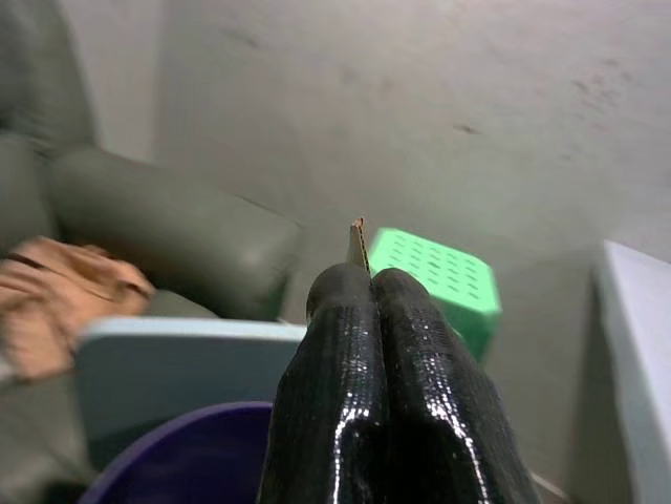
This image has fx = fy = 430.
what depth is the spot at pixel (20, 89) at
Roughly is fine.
0.83 metres
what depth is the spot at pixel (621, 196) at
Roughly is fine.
0.88 metres
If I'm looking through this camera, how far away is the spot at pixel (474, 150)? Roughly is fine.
0.97 metres
